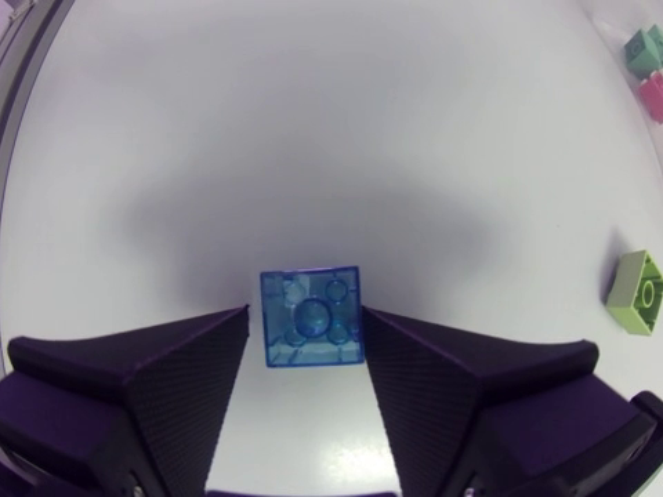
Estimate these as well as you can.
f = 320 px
Can you tell if the spot at column 352, row 326 is closer to the camera than the spot at column 475, row 381? Return a boolean.

False

From where this photo was taken, how far away is the blue brick at column 311, row 315?

105 millimeters

I want to know how far the spot at column 90, row 268 is from the camera.

124 millimeters

Need depth of the spot at column 517, row 332 from the camera.

116 millimeters

Please report the distance between the lens and the spot at column 339, row 300.

104 millimeters

the depth at the spot at column 229, row 485?

110 millimeters

From this vantage point, how far off is the spot at column 249, row 367?

117 millimeters

